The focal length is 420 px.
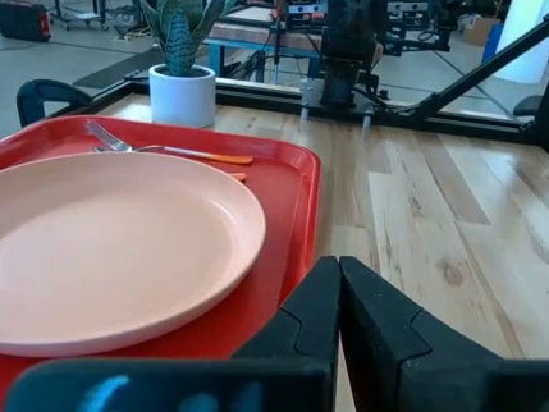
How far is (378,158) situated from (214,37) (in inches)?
53.92

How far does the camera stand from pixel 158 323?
9.60 inches

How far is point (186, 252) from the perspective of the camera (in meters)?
0.35

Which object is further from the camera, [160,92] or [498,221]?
[160,92]

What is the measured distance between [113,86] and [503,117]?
0.70m

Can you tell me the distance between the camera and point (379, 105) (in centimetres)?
71.8

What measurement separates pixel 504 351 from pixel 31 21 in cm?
586.7

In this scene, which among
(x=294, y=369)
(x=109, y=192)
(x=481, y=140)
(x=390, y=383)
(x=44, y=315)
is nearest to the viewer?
(x=294, y=369)

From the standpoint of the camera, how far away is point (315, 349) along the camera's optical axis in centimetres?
6.0

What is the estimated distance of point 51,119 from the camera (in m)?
0.54

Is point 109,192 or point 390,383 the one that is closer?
point 390,383

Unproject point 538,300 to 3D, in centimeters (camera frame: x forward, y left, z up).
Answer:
(33.5, -22.4, -8.0)

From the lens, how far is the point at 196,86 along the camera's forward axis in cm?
59.2

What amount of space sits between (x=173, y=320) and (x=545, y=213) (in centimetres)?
45.0

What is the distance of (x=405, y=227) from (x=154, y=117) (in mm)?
406

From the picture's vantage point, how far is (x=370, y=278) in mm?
89

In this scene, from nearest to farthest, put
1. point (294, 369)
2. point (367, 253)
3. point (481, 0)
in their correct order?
1. point (294, 369)
2. point (367, 253)
3. point (481, 0)

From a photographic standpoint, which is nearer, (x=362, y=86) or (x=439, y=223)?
(x=439, y=223)

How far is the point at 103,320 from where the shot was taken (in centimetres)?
28.2

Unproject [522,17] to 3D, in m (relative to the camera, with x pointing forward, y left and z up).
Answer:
(4.029, -2.545, 1.937)

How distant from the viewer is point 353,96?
70.7 cm

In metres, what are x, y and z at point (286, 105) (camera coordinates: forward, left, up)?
(0.727, -0.022, 0.176)

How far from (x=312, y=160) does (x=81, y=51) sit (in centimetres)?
516.4
